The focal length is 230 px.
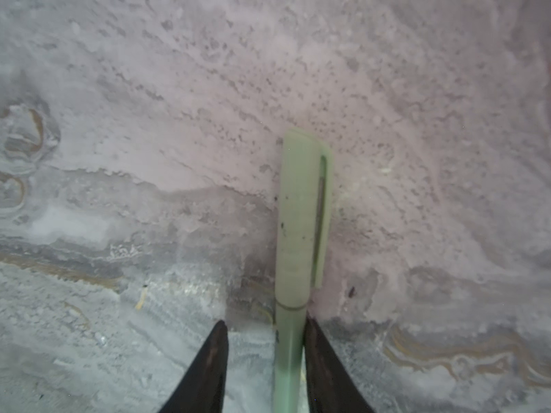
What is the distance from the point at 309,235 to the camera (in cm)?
8.0

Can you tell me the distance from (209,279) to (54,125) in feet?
0.266

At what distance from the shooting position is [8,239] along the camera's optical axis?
9.4 centimetres

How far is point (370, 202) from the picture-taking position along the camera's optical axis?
8.8 cm

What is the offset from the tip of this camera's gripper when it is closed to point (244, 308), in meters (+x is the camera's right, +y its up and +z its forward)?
(-0.009, 0.008, 0.003)

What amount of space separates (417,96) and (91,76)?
11.4cm

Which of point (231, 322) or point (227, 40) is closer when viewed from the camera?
point (227, 40)

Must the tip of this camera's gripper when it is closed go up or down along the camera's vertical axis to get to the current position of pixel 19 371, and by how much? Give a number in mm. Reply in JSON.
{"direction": "down", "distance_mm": 28}

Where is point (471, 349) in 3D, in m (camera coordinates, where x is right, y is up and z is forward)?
(0.081, -0.055, 0.102)

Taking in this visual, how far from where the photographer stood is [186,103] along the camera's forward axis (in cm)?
8.0

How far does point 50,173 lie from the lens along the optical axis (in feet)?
0.285

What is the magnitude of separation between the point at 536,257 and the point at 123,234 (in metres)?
0.160

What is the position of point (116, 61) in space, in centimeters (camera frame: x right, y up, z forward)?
(-5.6, 4.8, 7.8)

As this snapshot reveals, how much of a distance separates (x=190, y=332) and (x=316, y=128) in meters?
0.096

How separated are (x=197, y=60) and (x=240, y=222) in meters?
0.056

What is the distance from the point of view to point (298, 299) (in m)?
0.086

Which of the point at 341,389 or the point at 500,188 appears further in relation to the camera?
the point at 500,188

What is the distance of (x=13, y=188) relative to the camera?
0.089 metres

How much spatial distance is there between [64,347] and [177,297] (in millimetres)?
65

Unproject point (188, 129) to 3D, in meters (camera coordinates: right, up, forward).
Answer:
(-0.032, 0.026, 0.083)

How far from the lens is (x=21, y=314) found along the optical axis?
102 mm

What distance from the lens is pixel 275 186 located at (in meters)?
0.087

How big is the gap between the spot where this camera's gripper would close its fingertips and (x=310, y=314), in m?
0.021

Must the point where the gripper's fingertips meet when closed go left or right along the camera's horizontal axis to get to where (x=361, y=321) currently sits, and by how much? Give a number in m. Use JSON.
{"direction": "right", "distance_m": 0.040}
